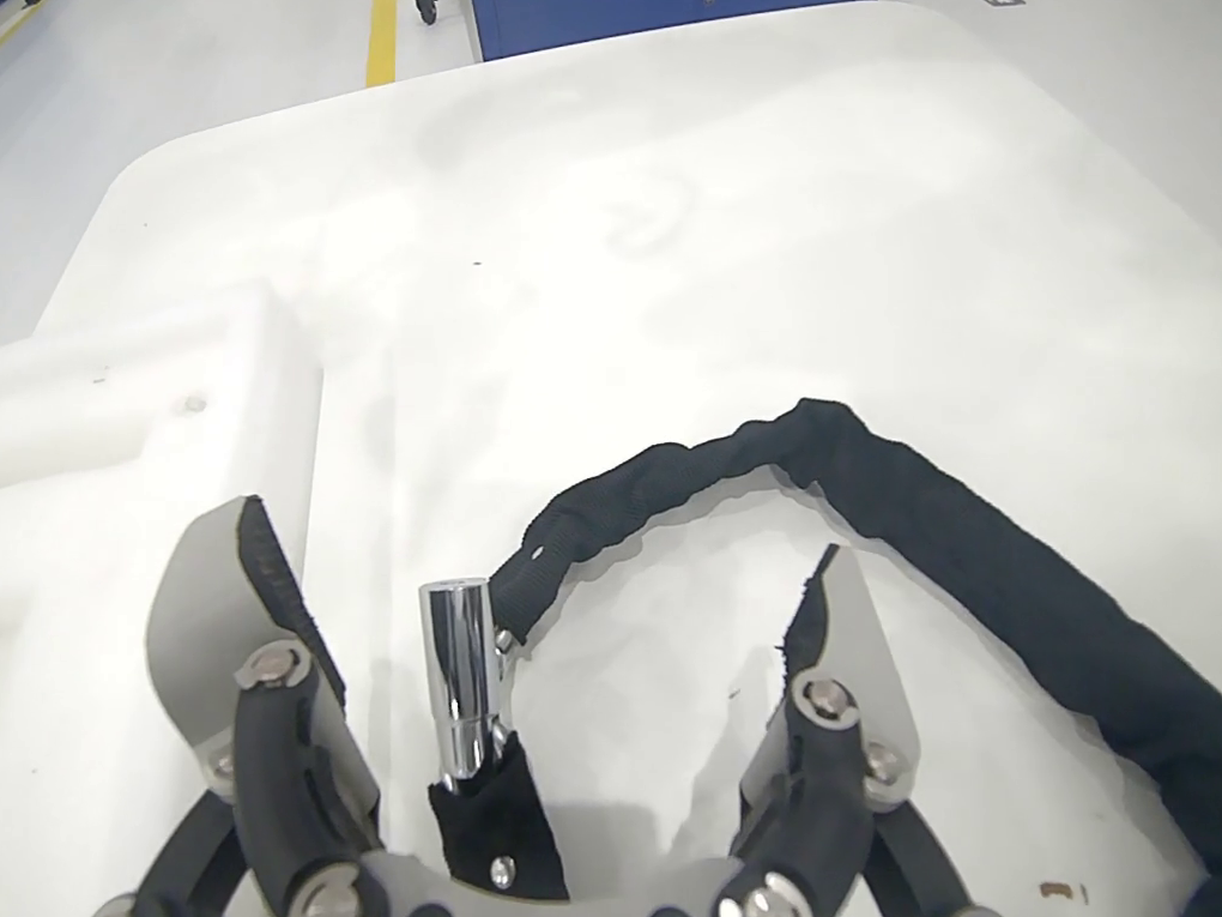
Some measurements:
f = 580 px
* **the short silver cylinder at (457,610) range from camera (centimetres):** 13.7
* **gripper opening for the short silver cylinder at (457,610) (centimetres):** 1.7
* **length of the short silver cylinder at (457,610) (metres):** 0.047
